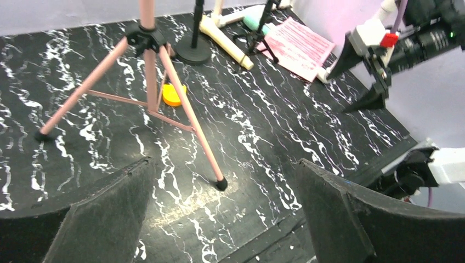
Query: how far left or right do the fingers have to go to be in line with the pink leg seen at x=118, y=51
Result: Left 16.6cm
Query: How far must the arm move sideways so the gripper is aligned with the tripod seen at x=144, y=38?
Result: Left 11.9cm
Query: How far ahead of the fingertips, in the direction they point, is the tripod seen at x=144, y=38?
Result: ~24.4cm
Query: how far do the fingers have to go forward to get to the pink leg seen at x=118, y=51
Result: ~24.6cm
